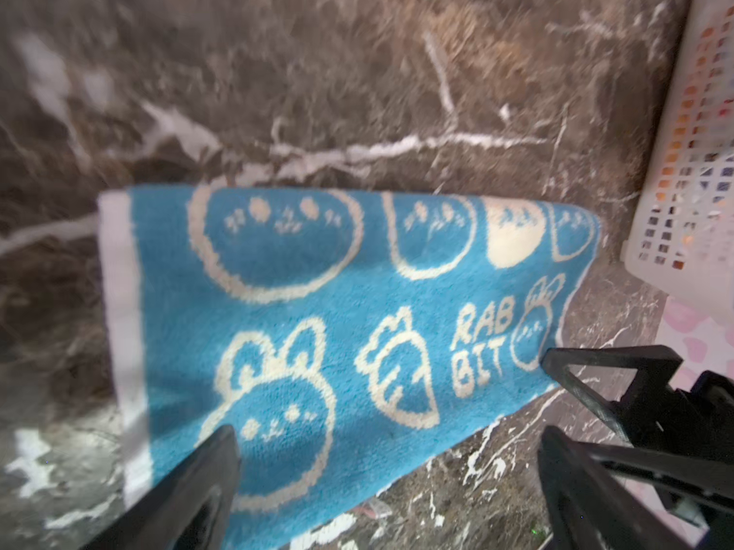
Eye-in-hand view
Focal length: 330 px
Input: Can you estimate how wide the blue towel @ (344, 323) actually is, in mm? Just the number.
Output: 123
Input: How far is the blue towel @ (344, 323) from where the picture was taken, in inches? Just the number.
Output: 5.0
